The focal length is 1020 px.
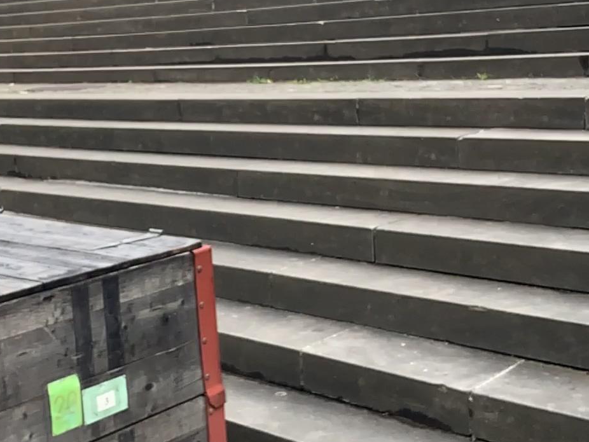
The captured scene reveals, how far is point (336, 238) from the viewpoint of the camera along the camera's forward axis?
14.2ft

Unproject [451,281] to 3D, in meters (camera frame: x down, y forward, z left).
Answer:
(0.22, 3.84, -0.58)

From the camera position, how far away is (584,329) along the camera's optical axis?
3.40 metres

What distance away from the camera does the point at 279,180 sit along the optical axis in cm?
499

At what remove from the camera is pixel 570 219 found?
397 centimetres

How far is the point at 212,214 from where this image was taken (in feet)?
15.9

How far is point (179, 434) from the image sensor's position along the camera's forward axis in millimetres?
2712

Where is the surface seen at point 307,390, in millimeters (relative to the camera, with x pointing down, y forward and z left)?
(584, 3561, -44)

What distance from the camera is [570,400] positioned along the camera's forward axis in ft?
10.1

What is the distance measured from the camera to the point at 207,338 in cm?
273

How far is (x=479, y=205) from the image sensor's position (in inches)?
169
